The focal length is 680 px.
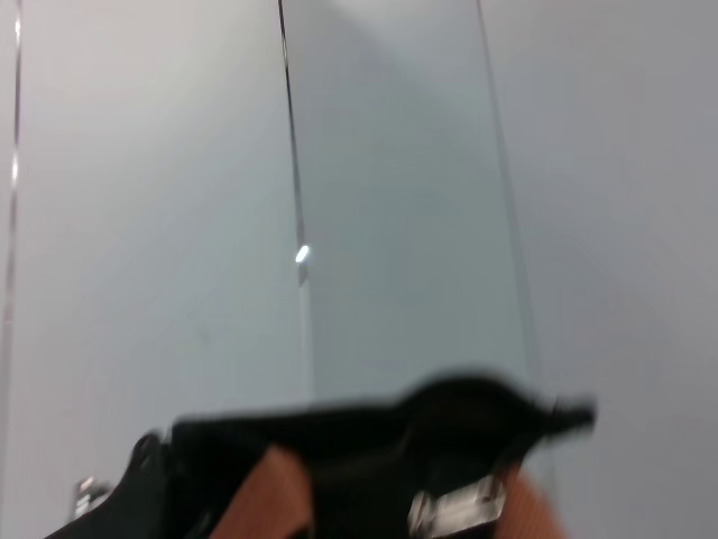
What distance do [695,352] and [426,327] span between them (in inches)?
12.61

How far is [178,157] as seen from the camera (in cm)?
94.6

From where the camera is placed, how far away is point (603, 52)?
67.6cm

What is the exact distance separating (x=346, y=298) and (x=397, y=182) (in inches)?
7.12

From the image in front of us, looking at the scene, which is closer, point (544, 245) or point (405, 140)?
point (544, 245)

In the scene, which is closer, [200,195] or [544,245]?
[544,245]

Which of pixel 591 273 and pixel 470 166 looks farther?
pixel 470 166

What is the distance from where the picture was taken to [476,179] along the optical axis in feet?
2.588

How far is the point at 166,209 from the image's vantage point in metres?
0.918

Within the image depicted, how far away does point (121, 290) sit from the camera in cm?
85.7

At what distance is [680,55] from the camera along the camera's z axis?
0.618 metres

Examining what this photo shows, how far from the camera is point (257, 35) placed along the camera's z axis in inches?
42.22

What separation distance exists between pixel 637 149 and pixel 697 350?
0.630ft

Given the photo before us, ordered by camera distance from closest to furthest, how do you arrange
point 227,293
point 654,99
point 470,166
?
point 654,99
point 470,166
point 227,293

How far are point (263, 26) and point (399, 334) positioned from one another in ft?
1.818

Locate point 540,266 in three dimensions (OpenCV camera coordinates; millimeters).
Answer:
(183, -5, 718)

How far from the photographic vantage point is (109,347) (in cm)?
83.0

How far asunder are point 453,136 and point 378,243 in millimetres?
178

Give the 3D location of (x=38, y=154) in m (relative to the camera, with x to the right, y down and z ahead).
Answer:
(-0.399, -0.142, 0.835)

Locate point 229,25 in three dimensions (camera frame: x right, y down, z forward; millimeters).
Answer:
(-209, -375, 1044)

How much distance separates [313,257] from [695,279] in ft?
1.813

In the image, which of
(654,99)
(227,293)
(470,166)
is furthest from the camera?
(227,293)

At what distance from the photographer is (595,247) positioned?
0.671 metres
